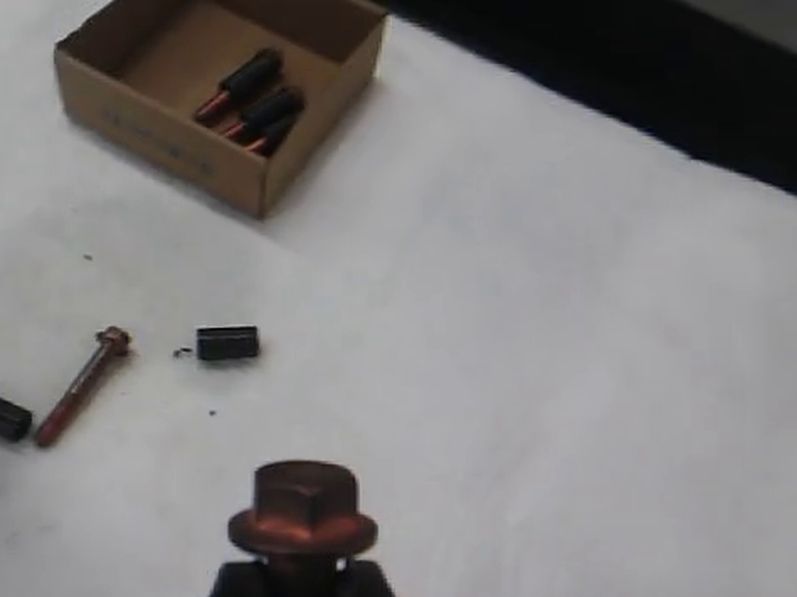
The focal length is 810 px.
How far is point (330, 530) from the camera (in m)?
0.10
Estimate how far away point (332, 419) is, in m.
0.47
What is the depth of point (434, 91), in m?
0.59
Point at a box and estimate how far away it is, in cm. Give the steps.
Position in the image: (153, 143)
Endpoints: (64, 109), (350, 109)
Size in pixels = 350 - 64 = 286 px
Real size ≈ 19.0 cm
Depth = focal length · real size / size in pixels = 810 · 19.0 / 286 = 53.8 cm
